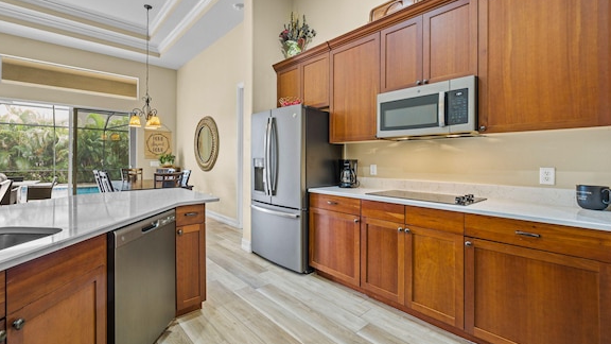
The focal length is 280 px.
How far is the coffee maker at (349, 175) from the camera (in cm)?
299.4
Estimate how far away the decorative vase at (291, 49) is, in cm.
353.9
